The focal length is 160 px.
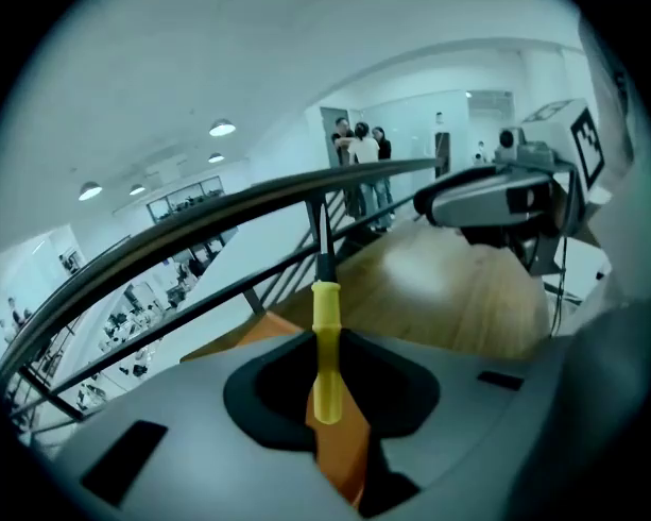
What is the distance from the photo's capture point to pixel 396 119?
2.584 meters

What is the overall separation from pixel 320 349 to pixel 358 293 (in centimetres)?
31.6

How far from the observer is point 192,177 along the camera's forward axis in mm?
3738

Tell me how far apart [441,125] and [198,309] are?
205.6 cm

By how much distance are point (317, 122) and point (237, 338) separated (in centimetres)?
368.0

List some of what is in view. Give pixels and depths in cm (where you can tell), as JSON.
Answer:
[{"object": "box", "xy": [345, 443]}, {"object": "screwdriver", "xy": [325, 338], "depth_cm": 9.7}]

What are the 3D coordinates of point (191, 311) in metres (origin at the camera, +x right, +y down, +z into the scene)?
(-0.346, 0.133, 0.335)

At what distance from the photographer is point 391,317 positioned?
0.323m

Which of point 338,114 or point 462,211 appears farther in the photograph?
point 338,114

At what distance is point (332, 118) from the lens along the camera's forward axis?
2687 mm

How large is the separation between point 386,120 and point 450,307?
4.185 metres

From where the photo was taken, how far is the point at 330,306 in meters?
0.101

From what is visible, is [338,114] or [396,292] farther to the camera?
[338,114]

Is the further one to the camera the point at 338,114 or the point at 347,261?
the point at 338,114

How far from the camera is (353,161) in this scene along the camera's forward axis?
1.958 m

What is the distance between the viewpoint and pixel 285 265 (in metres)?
0.477

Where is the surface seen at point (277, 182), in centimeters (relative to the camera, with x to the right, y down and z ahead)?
(-11.7, -19.0, 35.6)

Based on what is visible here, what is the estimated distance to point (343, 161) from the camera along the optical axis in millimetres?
2190
